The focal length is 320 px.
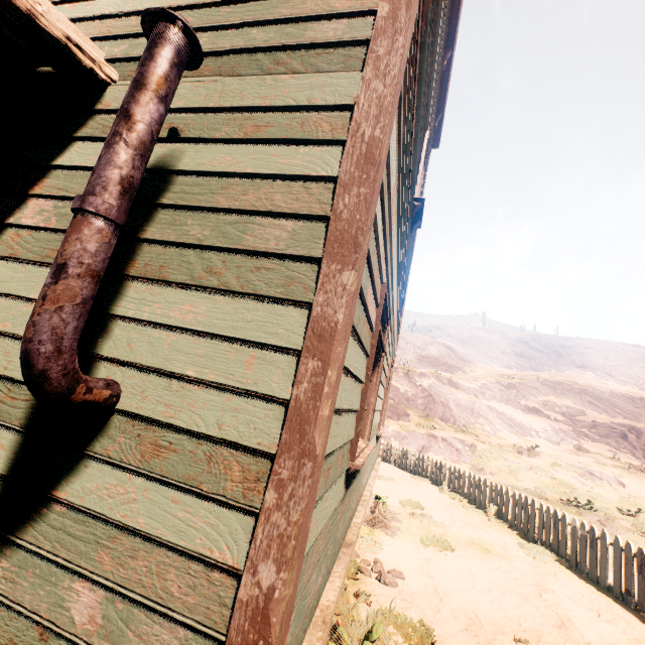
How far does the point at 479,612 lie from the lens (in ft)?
14.2

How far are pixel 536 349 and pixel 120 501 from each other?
87.1 metres

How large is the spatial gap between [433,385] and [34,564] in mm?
34264

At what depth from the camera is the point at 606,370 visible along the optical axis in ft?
215

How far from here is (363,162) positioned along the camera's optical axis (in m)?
1.54

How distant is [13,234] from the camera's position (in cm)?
197

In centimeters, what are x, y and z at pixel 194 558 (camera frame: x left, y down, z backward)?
(50, 92, -126)

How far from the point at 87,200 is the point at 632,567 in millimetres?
9113

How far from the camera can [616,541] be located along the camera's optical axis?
604 centimetres

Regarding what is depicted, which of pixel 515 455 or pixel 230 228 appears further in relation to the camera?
pixel 515 455

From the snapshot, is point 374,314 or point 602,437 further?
point 602,437

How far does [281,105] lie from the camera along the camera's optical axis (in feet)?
5.75

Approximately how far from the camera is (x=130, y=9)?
2.31 metres

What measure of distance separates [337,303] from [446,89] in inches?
407

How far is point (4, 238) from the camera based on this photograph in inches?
77.9

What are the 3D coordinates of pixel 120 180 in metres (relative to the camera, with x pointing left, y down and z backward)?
(0.84, -0.59, -1.34)

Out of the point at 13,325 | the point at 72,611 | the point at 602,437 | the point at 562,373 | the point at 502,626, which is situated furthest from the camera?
the point at 562,373

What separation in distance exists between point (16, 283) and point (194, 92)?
1.52 m

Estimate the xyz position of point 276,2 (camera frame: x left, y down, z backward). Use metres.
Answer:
(0.29, -1.99, -2.01)

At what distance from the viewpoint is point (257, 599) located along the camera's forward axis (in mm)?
1145

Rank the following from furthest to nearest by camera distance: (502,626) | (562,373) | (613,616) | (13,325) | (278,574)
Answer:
(562,373) > (613,616) > (502,626) > (13,325) > (278,574)

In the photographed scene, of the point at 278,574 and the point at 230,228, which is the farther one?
the point at 230,228

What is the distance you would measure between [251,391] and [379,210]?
131 centimetres
